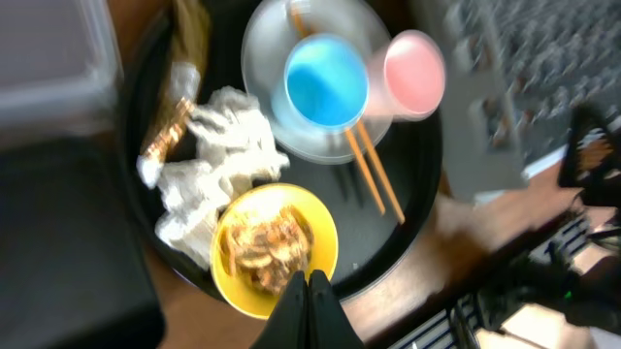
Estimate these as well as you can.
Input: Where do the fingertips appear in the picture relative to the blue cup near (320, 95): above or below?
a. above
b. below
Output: b.
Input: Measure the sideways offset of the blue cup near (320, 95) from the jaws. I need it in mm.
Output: Right 10 millimetres
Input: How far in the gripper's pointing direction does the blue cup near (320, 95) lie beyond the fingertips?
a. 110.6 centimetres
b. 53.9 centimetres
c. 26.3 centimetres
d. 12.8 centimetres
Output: c.
